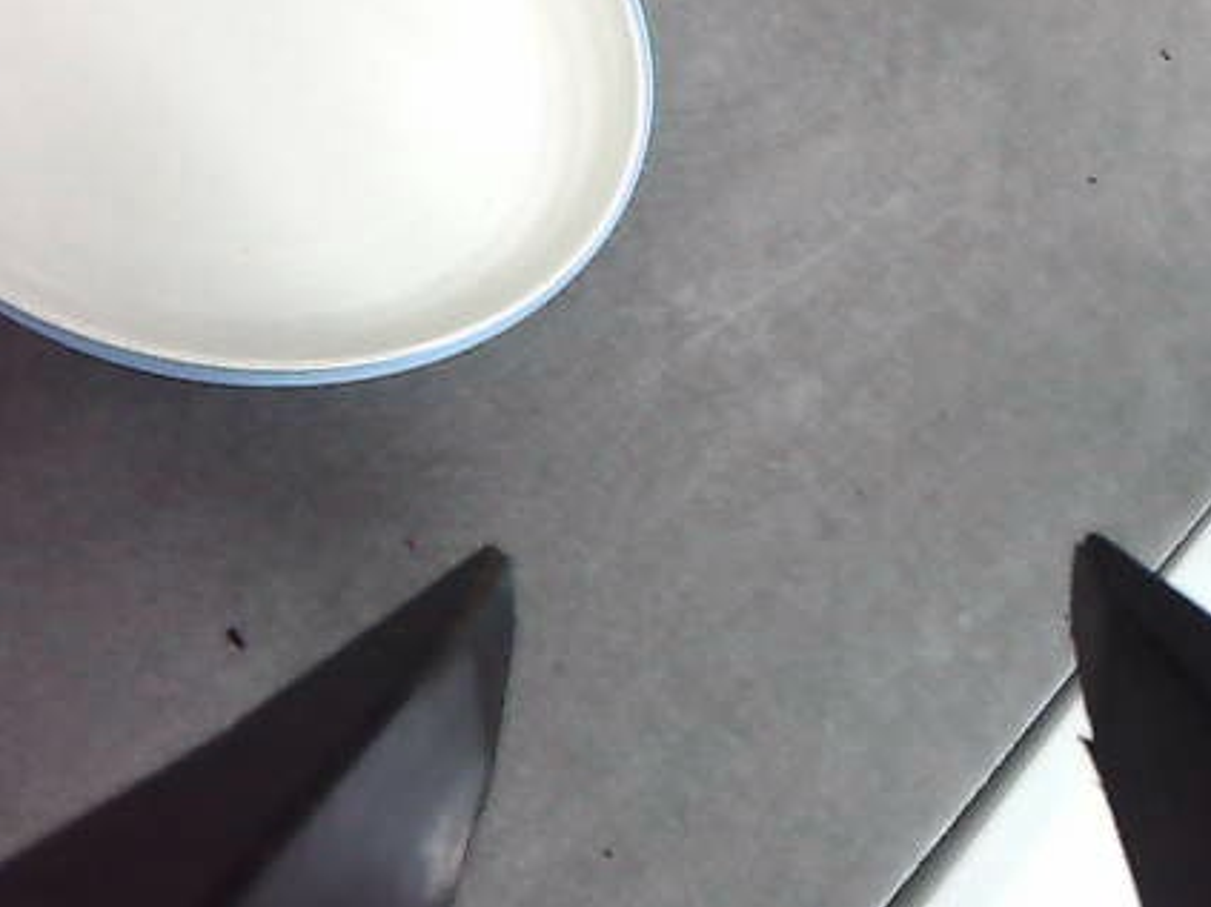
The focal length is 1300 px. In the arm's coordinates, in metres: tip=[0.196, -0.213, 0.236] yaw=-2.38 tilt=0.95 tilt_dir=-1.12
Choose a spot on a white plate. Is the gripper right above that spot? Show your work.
White plate: at (236, 10)
Where the gripper would land: (434, 850)
Offset right in the picture ≈ -0.078 m
Offset up in the picture ≈ 0.177 m
Picture right, in the arm's axes = (cos(yaw), sin(yaw)) = (cos(-2.38), sin(-2.38)) = (-0.724, -0.690)
Picture up, in the arm's axes = (-sin(yaw), cos(yaw)) = (0.690, -0.724)
Move = offset right × picture right + offset up × picture up = -0.078 × (-0.724, -0.690) + 0.177 × (0.690, -0.724) = (0.179, -0.074) m
Goal = tip + move = (0.196, -0.213) + (0.179, -0.074) = (0.375, -0.287) m
Distance to move = √(0.179² + (-0.074)²) = 0.194 m
Lined up (within 0.02 m)? 0.194 ≥ 0.02, so no
